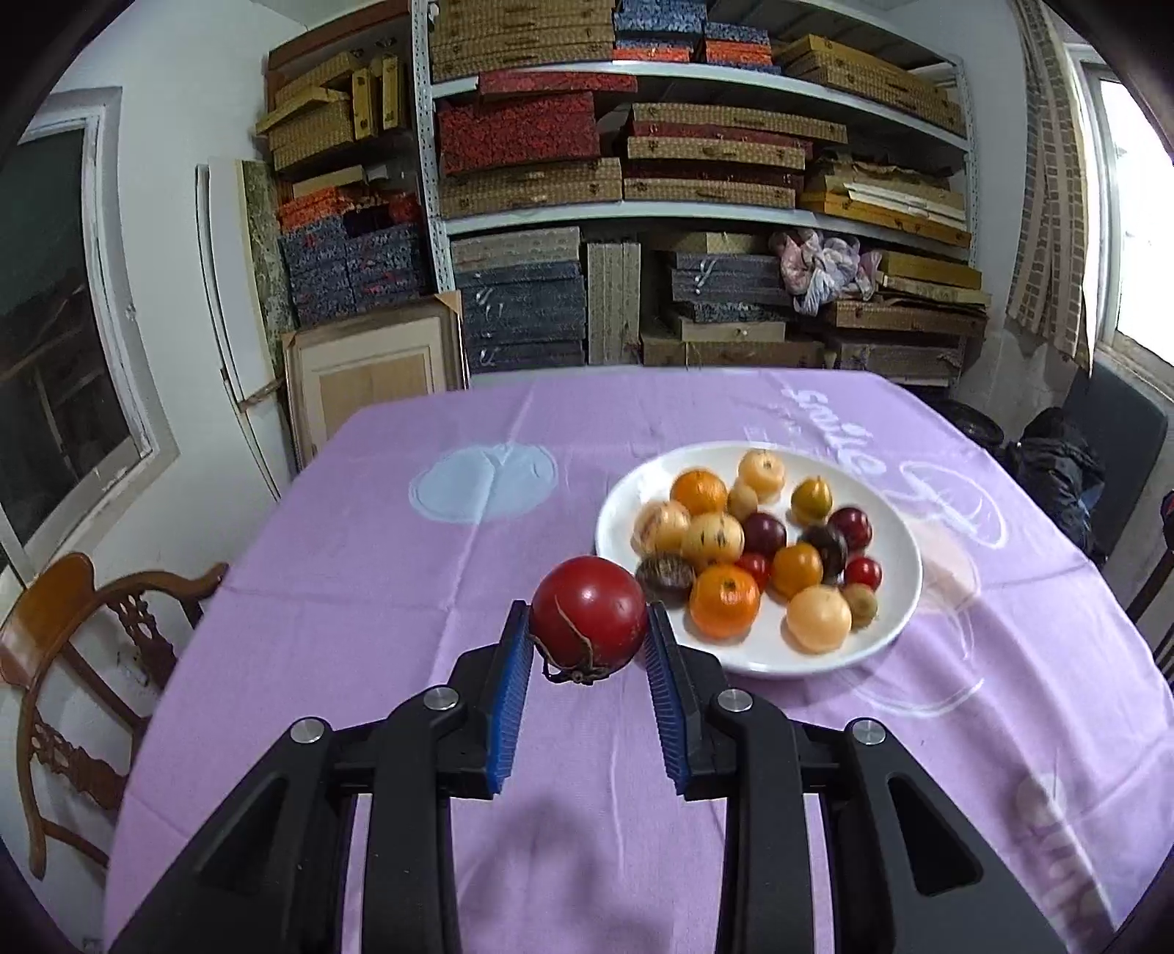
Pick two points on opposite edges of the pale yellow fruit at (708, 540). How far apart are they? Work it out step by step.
True size ≈ 4.4 cm
Opposite edges: (682, 548), (743, 531)
Size in pixels = √((743 − 682)² + (548 − 531)²) = 63 px
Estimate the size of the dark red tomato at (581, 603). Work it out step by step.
True size ≈ 3.1 cm
Opposite edges: (561, 564), (616, 670)
Size in pixels = √((616 − 561)² + (670 − 564)²) = 119 px
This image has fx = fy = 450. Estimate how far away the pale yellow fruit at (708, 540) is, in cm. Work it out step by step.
Depth = focal length × true size ÷ size in pixels = 450 × 4.4 ÷ 63 = 31.4 cm
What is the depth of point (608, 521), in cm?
34.6
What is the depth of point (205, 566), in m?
0.935
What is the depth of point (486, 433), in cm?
56.5
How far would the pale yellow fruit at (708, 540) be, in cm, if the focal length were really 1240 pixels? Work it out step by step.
Depth = focal length × true size ÷ size in pixels = 1240 × 4.4 ÷ 63 = 86.6 cm
